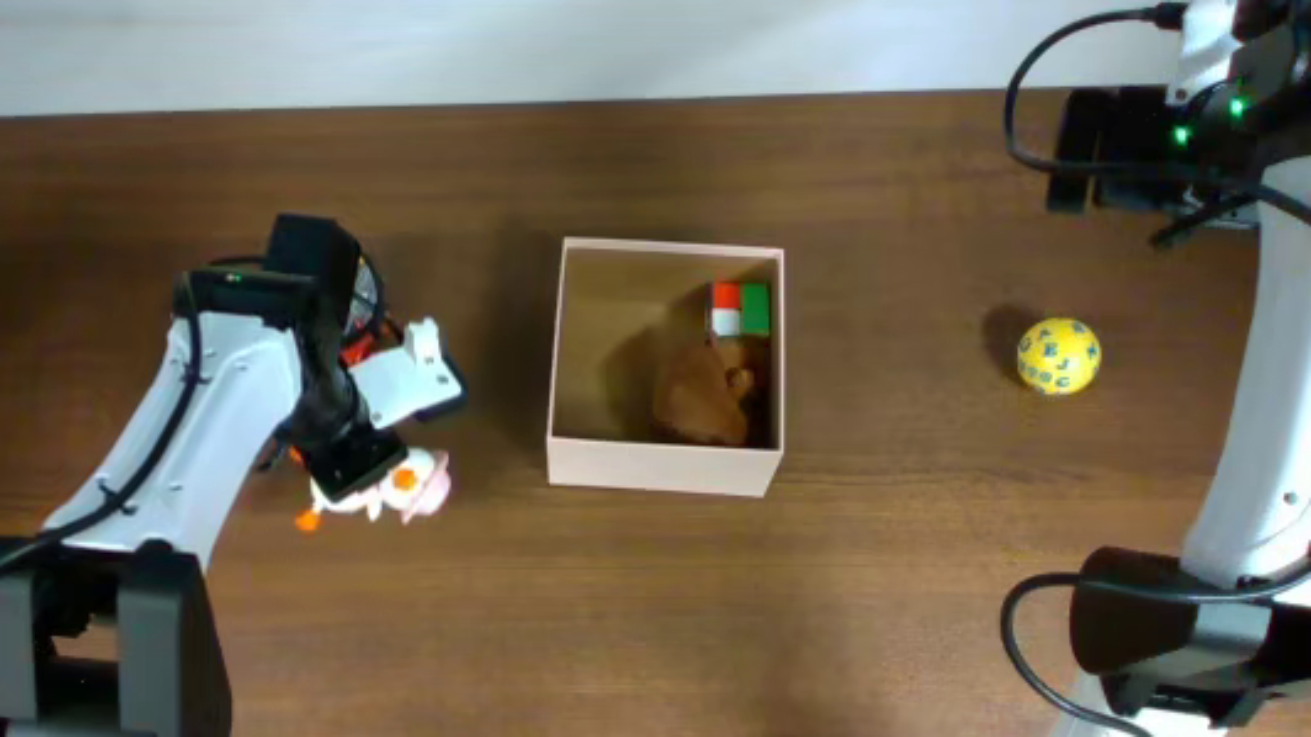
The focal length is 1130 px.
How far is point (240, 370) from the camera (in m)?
0.577
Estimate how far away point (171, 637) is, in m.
0.460
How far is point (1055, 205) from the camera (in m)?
0.647
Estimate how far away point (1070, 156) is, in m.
0.638
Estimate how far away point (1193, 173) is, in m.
0.573
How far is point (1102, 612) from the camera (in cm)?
54.2
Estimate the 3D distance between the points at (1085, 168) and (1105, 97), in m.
0.041
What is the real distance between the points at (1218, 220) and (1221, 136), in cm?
9.9
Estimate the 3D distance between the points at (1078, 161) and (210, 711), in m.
0.546
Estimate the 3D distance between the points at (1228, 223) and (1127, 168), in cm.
6.4
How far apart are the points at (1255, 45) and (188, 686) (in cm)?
52.4
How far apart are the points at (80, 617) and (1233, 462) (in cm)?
51.3
